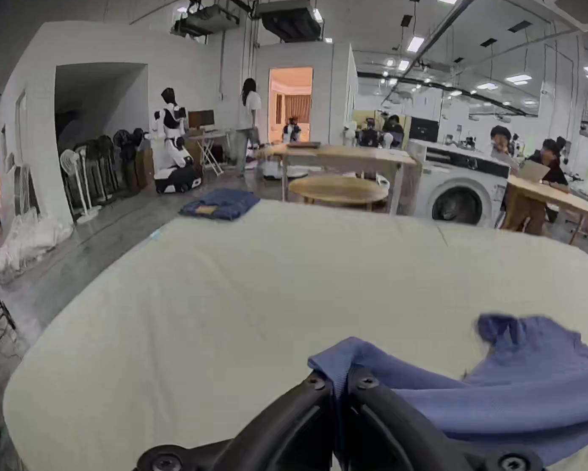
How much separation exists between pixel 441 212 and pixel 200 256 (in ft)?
4.455

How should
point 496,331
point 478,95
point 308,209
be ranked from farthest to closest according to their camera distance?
1. point 478,95
2. point 308,209
3. point 496,331

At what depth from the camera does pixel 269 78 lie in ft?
17.739

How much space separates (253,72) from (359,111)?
3.396 m

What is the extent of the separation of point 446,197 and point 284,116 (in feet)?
19.200

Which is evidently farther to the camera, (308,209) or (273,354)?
(308,209)

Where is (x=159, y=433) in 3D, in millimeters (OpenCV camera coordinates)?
(-194, 248, 218)

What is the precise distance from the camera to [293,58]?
507.3cm

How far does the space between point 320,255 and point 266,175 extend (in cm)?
314.2

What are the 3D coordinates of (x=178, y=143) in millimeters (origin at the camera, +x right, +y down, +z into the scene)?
(-1715, -1348, 3177)

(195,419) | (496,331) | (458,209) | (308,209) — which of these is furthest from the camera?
(458,209)

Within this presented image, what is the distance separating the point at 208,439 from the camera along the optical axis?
0.220 m

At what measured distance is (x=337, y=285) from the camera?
0.503m

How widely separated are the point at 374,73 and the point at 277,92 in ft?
11.441

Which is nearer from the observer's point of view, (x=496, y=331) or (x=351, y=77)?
(x=496, y=331)

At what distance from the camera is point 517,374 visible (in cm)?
23.2

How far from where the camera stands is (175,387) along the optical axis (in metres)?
0.286

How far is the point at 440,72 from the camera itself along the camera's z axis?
19.468ft

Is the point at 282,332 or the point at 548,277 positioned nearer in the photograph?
the point at 282,332

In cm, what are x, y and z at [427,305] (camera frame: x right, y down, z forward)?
(27.2, 14.2, 42.8)

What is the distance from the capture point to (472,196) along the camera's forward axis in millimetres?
1186

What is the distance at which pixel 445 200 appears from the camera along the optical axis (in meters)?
1.253

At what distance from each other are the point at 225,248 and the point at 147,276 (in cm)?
22.2
